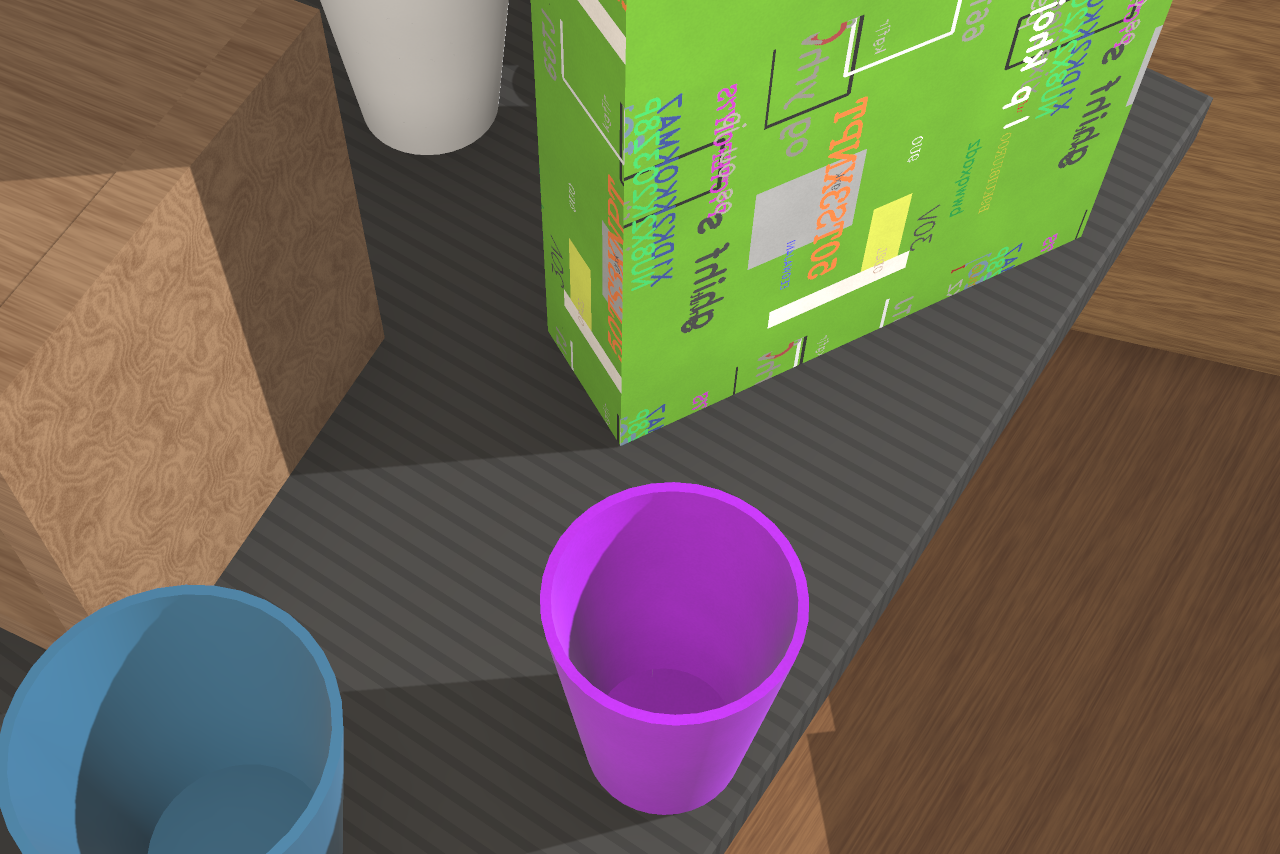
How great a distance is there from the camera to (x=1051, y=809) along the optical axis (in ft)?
4.538

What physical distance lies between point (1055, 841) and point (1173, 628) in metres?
0.238

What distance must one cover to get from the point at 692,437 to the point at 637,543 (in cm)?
11.9

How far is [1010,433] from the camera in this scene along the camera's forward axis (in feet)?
5.197

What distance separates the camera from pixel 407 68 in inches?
24.22

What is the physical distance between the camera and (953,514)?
153.5cm

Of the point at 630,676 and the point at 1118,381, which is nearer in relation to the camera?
the point at 630,676

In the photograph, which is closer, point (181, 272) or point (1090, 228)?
point (181, 272)

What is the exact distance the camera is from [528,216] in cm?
65.0

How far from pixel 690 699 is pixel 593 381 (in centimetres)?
12.3

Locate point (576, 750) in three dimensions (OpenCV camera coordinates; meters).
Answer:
(-0.021, 0.105, 0.531)

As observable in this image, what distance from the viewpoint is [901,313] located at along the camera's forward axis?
62.2cm

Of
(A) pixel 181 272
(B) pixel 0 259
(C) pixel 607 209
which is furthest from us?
(C) pixel 607 209

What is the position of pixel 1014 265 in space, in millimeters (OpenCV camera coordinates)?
(146, -63, 638)

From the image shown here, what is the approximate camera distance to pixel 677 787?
48.8 centimetres

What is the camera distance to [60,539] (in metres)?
0.456

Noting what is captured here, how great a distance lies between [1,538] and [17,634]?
33 mm
